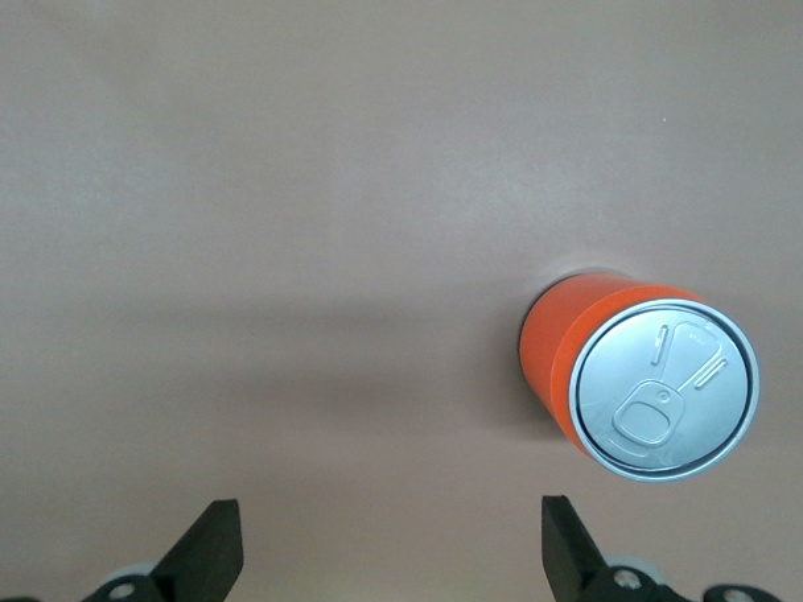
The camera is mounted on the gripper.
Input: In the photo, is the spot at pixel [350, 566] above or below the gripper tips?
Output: below
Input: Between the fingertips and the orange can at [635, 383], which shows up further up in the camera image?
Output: the orange can at [635, 383]
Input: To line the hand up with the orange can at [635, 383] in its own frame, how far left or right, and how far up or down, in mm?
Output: right 197, then down 30
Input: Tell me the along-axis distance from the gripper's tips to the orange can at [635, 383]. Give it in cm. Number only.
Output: 27.9
